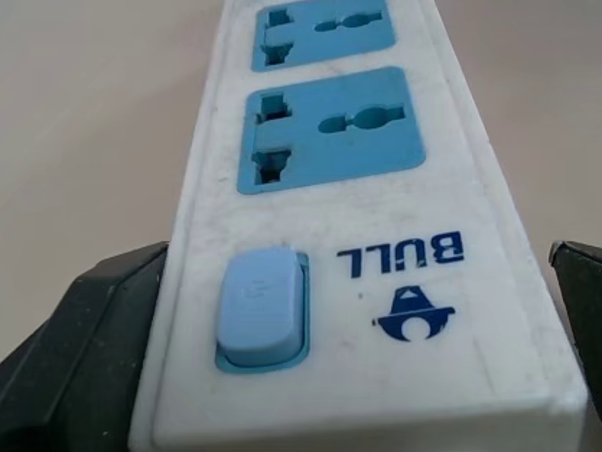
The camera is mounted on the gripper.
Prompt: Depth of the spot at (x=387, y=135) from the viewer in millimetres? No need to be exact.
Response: 99 mm.

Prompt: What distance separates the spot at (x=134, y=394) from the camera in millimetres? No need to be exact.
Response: 76 mm.

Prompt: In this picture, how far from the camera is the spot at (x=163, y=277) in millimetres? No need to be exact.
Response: 85 mm.

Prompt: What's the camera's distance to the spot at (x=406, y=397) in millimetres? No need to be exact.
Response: 65 mm.

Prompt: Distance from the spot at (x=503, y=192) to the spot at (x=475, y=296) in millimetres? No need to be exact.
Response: 20 mm.

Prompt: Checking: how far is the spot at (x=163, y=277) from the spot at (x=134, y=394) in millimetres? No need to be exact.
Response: 17 mm.

